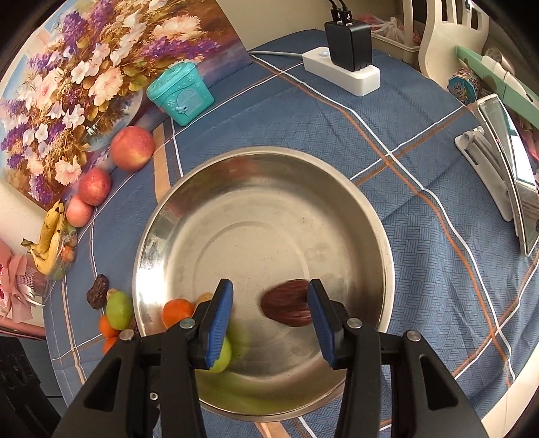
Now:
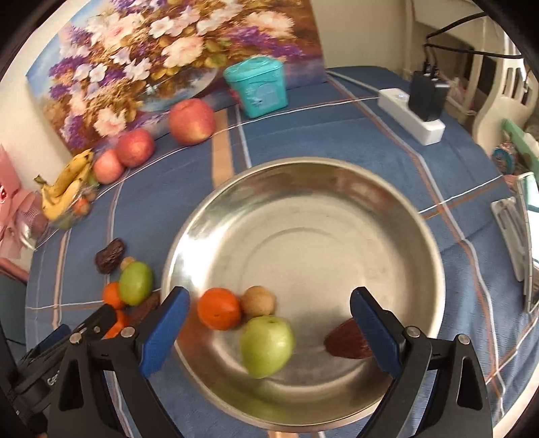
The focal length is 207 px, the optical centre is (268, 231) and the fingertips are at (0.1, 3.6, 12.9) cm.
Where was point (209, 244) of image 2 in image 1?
[163, 261]
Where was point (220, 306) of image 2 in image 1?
[176, 316]
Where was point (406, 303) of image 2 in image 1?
[354, 279]
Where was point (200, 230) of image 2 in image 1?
[153, 251]
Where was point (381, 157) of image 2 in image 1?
[308, 125]
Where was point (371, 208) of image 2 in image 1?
[298, 185]
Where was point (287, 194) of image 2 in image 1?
[217, 195]
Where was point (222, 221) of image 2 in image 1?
[168, 237]
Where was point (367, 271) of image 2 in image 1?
[305, 253]
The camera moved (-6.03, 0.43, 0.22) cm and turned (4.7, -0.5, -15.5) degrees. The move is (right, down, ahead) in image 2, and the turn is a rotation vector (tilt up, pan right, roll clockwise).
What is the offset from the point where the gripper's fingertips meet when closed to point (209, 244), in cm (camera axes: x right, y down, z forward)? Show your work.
Same point in image 1: (163, 261)
Lens distortion: too large to triangulate
Estimated depth ~ 19.9 cm
Right of the camera ~ -5.9 cm
Down from the camera ~ 1.3 cm
From the fingertips = (right, down, depth) - fingertips = (-5.9, 1.3, 19.9) - (0.1, 3.6, 12.9) = (-6.0, -2.3, 7.0) cm
Between the fingers? no
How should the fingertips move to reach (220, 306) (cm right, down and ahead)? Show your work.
Same point in image 1: (176, 316)
Lens distortion: too large to triangulate
Estimated depth ~ 15.0 cm
Right of the camera ~ -3.8 cm
Down from the camera ~ 5.8 cm
From the fingertips = (right, down, depth) - fingertips = (-3.8, 5.8, 15.0) - (0.1, 3.6, 12.9) = (-3.9, 2.2, 2.1) cm
Between the fingers? no
